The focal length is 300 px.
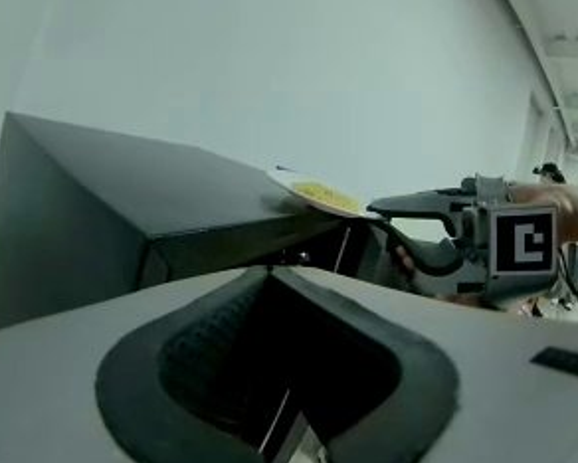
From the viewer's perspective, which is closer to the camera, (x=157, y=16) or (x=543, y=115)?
(x=157, y=16)

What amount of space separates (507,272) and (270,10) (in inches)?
36.58

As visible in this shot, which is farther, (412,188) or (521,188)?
(412,188)

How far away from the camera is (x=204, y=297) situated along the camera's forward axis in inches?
3.83

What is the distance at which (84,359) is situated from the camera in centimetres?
6.2

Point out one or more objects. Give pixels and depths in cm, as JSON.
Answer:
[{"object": "black fridge", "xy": [125, 208], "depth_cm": 15.2}]

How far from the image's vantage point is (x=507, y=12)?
1.73m

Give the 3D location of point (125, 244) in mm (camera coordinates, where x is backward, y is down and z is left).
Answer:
(-142, 10, 80)

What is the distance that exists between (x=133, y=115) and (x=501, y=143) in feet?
9.07

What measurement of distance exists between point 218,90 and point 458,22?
1599 mm

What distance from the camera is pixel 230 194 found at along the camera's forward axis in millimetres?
262

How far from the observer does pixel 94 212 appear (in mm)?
154

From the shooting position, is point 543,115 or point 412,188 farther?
point 543,115

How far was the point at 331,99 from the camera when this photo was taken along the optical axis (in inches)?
41.33

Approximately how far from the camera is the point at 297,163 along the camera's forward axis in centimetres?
107.8

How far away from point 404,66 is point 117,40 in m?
1.24

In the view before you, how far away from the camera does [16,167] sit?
229 millimetres

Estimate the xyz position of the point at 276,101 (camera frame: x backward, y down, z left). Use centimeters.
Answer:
(-92.0, -42.3, 4.0)
